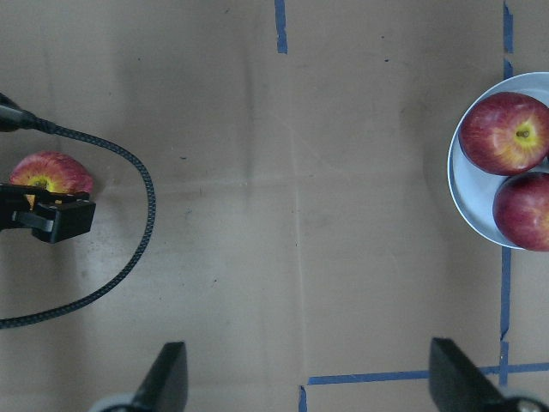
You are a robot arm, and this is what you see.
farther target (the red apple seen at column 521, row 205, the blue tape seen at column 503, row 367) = the blue tape
